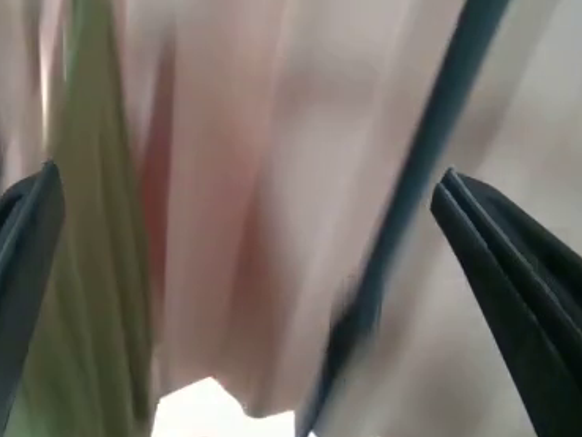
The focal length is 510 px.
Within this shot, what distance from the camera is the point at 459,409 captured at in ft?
3.11

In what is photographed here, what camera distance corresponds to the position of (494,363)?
849mm

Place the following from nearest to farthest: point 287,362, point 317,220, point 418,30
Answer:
point 418,30 → point 317,220 → point 287,362

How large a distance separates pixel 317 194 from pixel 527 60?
0.28 m

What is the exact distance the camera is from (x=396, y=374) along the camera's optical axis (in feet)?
3.02

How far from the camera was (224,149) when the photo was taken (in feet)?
2.24

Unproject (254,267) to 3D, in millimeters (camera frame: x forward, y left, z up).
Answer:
(822, 59, -79)

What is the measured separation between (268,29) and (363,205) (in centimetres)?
26.3

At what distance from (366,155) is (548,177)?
20.1 centimetres

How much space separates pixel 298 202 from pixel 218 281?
236 mm

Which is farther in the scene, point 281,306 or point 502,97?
point 281,306

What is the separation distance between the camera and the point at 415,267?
0.75 meters

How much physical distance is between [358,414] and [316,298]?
1.125 ft

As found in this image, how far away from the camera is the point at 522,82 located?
0.56 m

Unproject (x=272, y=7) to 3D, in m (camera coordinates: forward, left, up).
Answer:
(0.547, 0.021, 0.226)

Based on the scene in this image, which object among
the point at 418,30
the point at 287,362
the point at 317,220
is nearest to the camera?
the point at 418,30

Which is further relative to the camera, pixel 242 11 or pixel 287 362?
pixel 287 362

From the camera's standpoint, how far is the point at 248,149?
677 millimetres

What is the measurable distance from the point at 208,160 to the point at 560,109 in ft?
1.35

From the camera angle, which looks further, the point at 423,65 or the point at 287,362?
the point at 287,362

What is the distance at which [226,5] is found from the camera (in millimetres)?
554

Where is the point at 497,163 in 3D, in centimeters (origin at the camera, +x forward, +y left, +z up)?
(62.5, -23.4, 6.3)

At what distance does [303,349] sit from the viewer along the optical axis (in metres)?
0.93
